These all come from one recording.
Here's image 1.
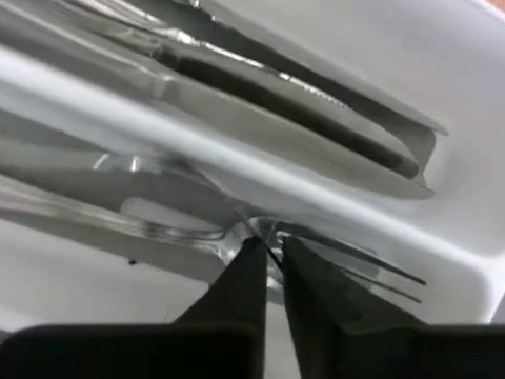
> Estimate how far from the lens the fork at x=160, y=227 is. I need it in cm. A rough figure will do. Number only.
12
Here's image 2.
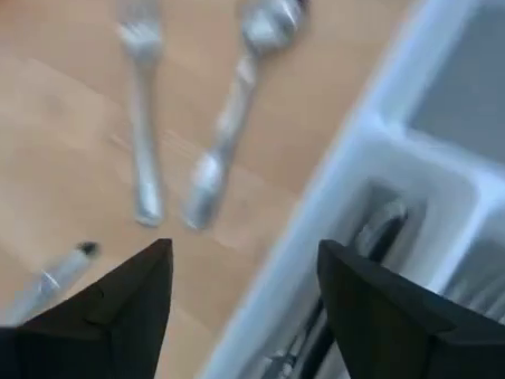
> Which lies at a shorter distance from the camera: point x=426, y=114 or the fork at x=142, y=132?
point x=426, y=114
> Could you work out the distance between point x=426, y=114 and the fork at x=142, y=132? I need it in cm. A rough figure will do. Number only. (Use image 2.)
17
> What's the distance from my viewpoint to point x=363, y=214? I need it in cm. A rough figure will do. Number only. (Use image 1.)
11
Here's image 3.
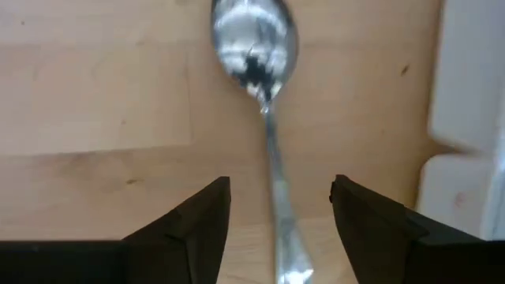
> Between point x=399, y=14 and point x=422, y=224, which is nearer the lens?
point x=422, y=224
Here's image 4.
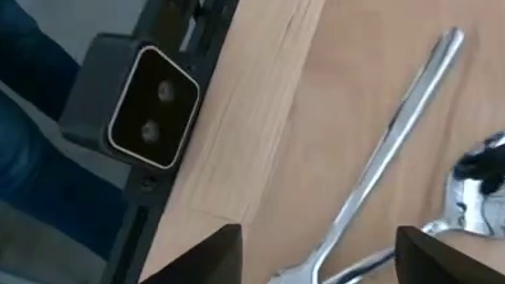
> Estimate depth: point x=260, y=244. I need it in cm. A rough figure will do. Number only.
17
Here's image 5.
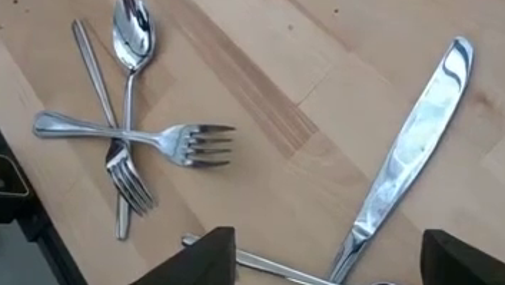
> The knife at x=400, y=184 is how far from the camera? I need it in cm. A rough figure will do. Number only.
24
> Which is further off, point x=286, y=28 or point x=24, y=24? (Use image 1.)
point x=286, y=28
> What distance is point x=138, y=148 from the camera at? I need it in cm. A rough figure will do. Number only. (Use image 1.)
11
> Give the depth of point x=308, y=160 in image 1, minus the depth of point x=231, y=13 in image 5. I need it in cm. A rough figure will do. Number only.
-20
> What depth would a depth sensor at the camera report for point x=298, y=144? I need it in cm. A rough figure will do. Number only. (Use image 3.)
14
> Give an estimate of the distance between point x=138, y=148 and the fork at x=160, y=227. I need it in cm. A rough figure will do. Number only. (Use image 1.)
3
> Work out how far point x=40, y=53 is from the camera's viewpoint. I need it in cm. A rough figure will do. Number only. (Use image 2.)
29
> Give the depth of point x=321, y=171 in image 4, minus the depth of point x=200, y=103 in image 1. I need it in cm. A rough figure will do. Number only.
7
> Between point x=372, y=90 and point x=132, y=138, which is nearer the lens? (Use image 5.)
point x=372, y=90
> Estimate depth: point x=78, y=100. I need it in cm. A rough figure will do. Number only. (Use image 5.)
36
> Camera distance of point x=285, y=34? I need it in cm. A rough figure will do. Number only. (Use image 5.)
30
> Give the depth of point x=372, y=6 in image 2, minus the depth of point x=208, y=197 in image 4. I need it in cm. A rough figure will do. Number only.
4
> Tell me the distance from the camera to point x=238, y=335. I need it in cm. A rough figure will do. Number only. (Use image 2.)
17
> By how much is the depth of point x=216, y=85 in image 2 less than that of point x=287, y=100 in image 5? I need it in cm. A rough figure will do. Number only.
5
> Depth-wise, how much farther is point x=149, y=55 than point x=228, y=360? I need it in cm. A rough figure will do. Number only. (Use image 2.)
8
